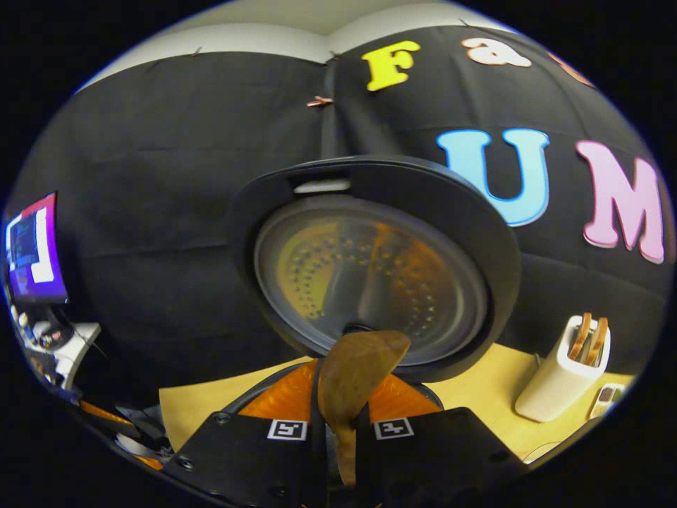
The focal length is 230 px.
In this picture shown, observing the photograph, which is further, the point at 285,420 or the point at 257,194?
the point at 257,194

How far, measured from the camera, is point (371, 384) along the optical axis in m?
0.08

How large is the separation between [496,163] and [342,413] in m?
0.73

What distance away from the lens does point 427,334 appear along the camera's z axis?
0.538 ft

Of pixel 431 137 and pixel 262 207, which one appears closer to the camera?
pixel 262 207

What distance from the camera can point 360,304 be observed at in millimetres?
173

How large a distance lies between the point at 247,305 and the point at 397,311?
99.2 cm

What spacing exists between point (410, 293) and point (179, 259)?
0.92 metres

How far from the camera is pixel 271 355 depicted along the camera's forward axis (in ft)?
3.66

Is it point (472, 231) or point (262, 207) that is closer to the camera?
point (472, 231)

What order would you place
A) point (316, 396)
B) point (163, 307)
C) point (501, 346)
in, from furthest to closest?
point (163, 307), point (501, 346), point (316, 396)

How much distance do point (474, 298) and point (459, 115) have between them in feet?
2.39

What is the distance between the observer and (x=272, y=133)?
2.984ft

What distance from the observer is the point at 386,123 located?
0.68m

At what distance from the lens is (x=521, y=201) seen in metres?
0.47

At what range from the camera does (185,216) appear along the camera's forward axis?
2.433 ft

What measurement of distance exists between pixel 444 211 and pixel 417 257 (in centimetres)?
3.9

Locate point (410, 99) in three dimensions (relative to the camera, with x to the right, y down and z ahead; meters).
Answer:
(0.253, -0.623, 0.592)

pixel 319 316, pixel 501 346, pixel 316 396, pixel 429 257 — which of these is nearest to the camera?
pixel 316 396

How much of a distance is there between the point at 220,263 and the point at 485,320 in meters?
0.98

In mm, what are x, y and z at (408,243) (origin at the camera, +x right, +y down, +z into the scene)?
(37, -7, 116)

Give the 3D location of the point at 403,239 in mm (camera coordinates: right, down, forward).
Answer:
(34, -9, 115)

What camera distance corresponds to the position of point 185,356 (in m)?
0.76
